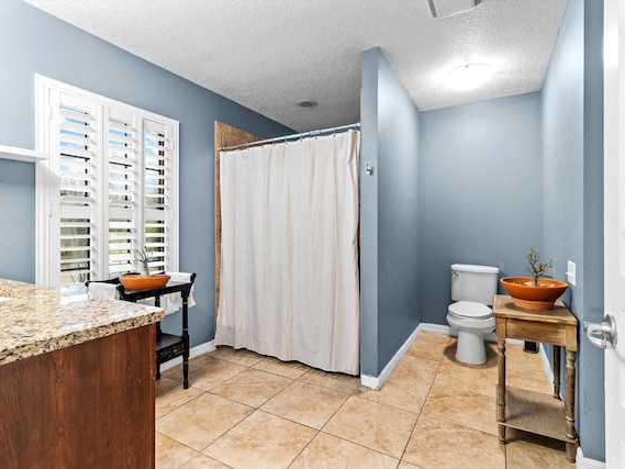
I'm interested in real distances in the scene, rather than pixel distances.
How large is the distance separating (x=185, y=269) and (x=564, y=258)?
112 inches

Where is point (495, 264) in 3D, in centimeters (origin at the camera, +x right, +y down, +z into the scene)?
(186, 30, 342)

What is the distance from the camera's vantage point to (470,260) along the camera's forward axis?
3.54m

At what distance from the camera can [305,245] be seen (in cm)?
282

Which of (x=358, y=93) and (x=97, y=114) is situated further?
(x=358, y=93)

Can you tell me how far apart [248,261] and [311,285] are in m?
0.68

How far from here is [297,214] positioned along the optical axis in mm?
2855

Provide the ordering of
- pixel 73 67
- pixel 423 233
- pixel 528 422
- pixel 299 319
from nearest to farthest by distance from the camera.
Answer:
pixel 528 422 → pixel 73 67 → pixel 299 319 → pixel 423 233

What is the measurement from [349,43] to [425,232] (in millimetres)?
2161

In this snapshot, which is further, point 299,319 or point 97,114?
point 299,319

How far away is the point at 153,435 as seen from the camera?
102 cm

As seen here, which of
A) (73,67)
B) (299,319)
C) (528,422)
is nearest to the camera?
(528,422)

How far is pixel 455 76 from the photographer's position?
282 cm

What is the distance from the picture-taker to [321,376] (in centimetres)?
269

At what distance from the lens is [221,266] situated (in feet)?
10.6

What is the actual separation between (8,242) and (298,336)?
204 centimetres

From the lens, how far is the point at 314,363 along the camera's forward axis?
278 cm

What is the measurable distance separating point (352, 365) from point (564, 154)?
2.03 meters

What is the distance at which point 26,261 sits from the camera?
198cm

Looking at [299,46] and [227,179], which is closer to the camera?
[299,46]

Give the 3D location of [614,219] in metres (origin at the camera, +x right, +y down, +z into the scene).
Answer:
(0.71, -0.04, 0.80)

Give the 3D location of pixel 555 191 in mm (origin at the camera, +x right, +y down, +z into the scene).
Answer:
(1728, -304, 2400)

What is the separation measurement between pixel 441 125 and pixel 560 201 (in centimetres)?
174
